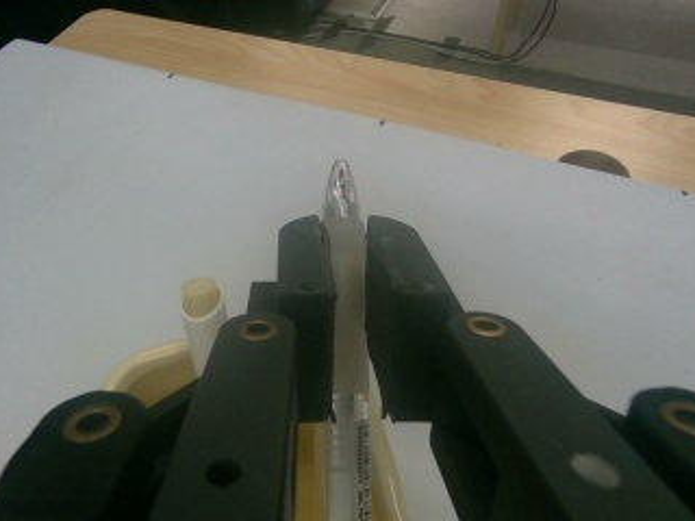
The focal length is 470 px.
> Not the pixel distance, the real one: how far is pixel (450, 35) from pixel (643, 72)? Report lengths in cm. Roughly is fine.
Around 56 cm
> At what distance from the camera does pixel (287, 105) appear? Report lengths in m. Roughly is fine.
Around 0.38 m
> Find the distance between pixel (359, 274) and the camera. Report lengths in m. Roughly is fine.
Around 0.10 m
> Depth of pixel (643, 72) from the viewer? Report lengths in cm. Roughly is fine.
Around 140 cm
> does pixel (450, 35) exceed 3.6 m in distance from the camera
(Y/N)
N
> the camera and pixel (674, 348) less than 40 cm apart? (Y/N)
Y
